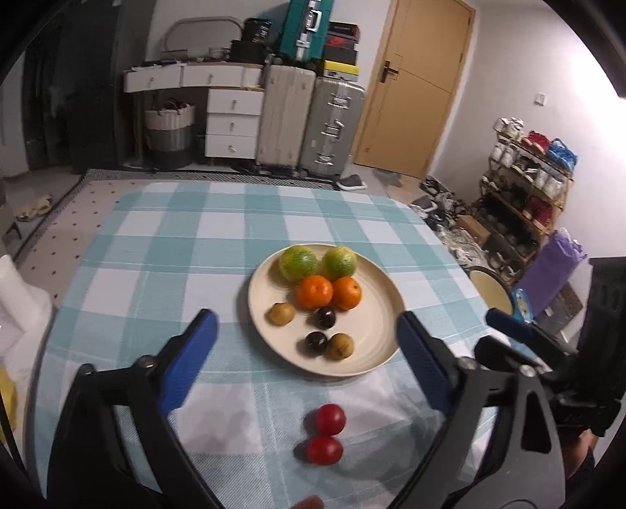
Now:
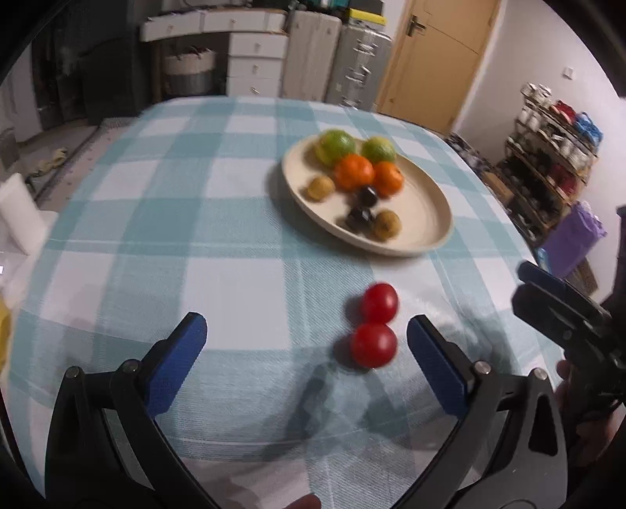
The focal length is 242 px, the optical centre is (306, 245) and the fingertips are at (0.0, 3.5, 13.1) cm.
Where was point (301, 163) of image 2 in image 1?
[266, 281]
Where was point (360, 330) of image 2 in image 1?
[314, 440]
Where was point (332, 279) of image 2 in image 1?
[293, 397]
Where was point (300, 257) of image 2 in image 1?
[265, 381]
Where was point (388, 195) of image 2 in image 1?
[346, 309]
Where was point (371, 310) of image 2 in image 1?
[322, 426]
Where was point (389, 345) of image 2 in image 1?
[337, 451]
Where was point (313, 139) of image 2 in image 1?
[278, 253]
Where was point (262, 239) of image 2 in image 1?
[234, 365]
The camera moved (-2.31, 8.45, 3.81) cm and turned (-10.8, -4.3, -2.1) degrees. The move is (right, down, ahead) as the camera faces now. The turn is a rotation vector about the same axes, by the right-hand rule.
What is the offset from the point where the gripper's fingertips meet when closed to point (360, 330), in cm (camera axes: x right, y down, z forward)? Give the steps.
Same point in image 1: (314, 440)
Lens distortion: too large to triangulate
Depth ≈ 15.1 cm
Right of the camera ≈ 3.6 cm
Down from the camera ≈ 5.6 cm
From the fingertips = (right, down, depth) - fingertips = (3.6, 5.6, 15.1) - (0.0, 3.5, 13.1) = (3.6, 2.1, 2.0) cm
Would closing now pinch that exact spot? no
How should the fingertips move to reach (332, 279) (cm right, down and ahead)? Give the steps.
Same point in image 1: (293, 397)
Lens distortion: too large to triangulate
Depth ≈ 19.6 cm
Right of the camera = (x - centre x) · depth / focal length = (332 - 306) · 19.6 / 242 = 2.1 cm
Down from the camera = (y - centre y) · depth / focal length = (279 - 245) · 19.6 / 242 = 2.8 cm
From the fingertips = (right, down, depth) - fingertips = (2.1, 2.8, 19.6) - (0.0, 3.5, 13.1) = (2.1, -0.7, 6.5) cm
Would closing now pinch that exact spot? no
